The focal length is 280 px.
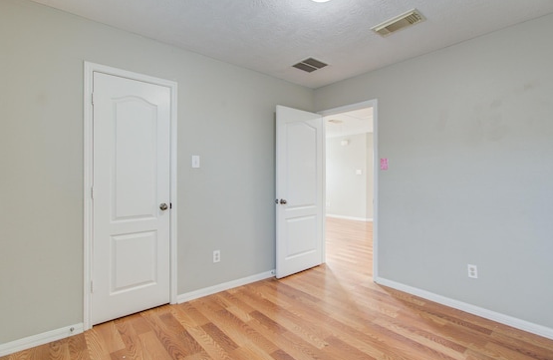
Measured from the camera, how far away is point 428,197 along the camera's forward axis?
2868 millimetres

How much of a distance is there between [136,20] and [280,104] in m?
1.85

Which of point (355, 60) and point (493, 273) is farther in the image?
point (355, 60)

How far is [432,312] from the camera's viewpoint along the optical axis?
2578mm

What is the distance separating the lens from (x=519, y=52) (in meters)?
2.28

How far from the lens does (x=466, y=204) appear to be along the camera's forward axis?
8.54 ft

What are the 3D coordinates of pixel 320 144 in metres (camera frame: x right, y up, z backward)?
(0.63, 0.51, -3.96)

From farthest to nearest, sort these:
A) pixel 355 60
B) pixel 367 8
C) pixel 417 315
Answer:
pixel 355 60 > pixel 417 315 > pixel 367 8

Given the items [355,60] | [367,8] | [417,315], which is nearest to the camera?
[367,8]

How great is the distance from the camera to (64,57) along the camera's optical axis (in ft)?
7.34

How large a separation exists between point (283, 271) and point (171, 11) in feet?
9.59

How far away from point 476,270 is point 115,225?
3.26m

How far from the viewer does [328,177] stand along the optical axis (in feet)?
28.9

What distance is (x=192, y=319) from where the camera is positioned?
2.52m

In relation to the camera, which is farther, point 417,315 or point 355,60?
point 355,60

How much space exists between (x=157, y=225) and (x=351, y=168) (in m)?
6.42

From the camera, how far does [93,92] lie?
235 centimetres

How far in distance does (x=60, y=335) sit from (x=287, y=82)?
3.44m

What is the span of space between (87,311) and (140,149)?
140cm

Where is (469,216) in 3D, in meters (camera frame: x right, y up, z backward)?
(1.81, -0.34, -2.58)

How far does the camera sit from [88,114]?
2.32 metres

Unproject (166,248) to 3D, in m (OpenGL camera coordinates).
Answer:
(-1.05, -0.66, -2.75)

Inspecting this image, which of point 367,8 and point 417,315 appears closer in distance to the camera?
point 367,8
